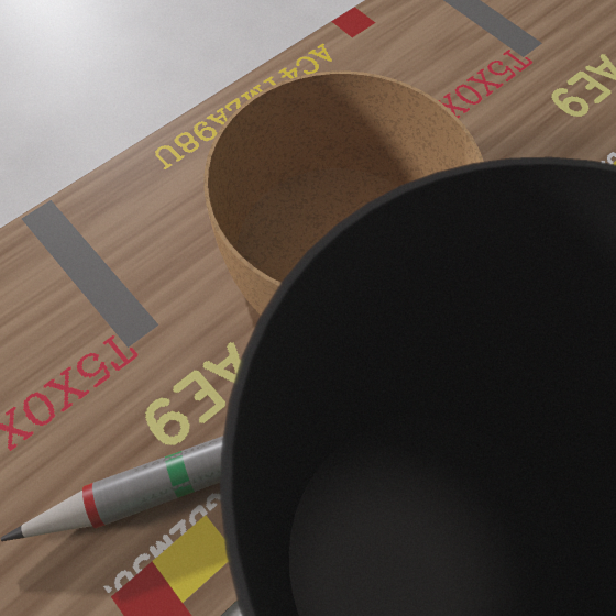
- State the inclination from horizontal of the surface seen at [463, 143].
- 89 degrees
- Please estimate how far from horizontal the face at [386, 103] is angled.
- 88 degrees
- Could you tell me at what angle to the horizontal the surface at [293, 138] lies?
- 83 degrees
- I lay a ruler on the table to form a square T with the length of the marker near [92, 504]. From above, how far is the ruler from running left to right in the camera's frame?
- 68 degrees
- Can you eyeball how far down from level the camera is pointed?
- 64 degrees
